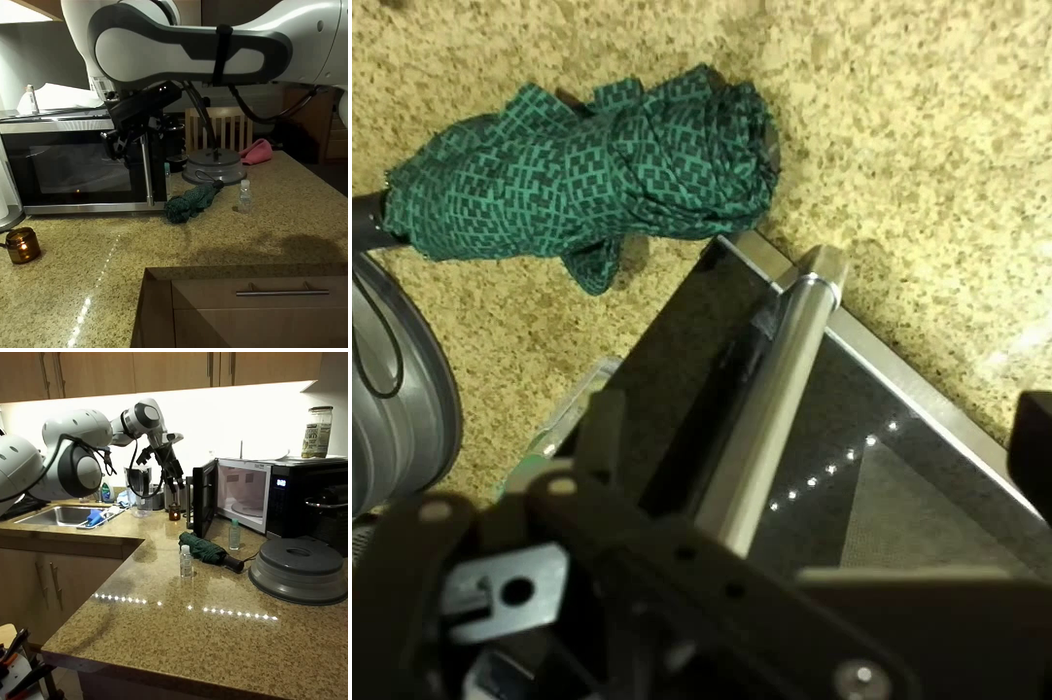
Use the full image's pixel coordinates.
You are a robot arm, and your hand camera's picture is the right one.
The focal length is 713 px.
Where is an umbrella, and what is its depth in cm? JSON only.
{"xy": [590, 179], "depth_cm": 31.3}
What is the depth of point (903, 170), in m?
0.324
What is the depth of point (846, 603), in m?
0.092
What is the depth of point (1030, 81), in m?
0.288
